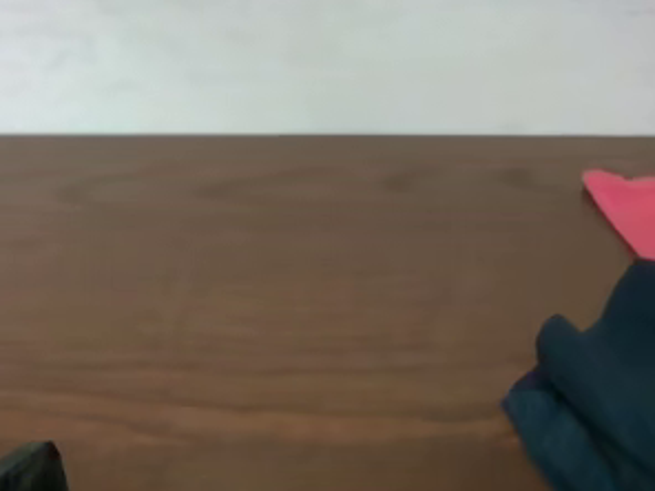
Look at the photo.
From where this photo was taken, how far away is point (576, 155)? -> Approx. 55.6 cm.
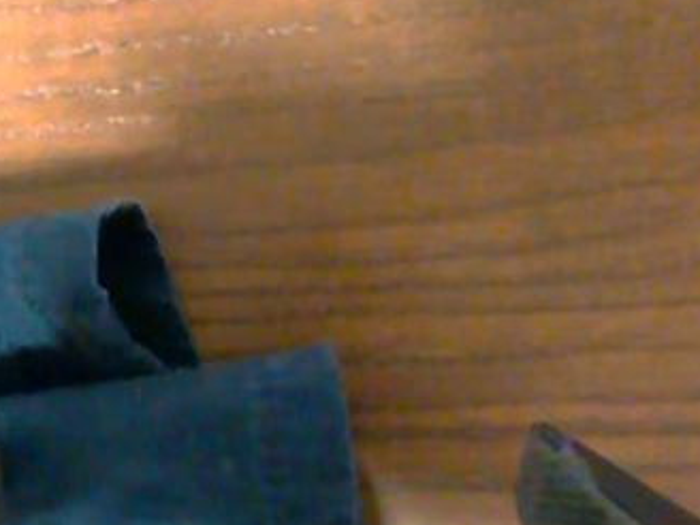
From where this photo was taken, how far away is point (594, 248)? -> Approx. 12.2 cm.
